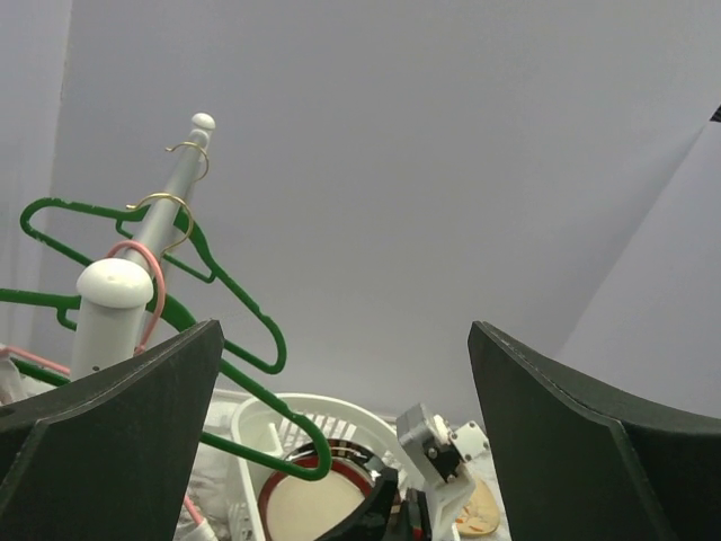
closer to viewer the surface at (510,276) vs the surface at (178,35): the surface at (178,35)
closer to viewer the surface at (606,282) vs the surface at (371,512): the surface at (371,512)
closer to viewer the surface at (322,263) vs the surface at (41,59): the surface at (41,59)
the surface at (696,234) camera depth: 933mm
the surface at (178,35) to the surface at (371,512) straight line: 723mm
